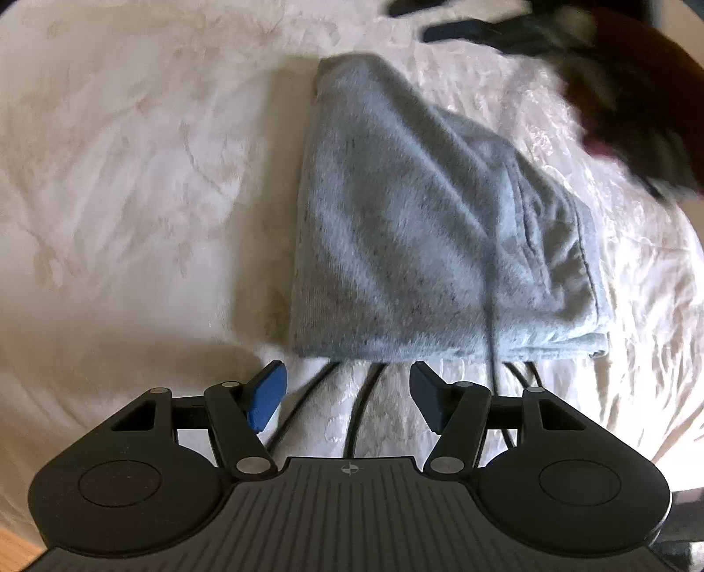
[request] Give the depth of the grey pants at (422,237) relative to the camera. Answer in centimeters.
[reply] I'd estimate 17.2cm.
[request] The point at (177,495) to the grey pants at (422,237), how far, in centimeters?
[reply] roughly 15.9cm
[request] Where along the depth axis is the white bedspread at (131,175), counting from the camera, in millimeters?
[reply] 147mm, roughly.
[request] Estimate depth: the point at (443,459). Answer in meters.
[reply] Roughly 0.063m from the viewpoint.
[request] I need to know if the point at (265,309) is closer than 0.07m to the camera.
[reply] no
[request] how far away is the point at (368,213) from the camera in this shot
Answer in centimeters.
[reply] The camera is 16.8cm from the point at (368,213).
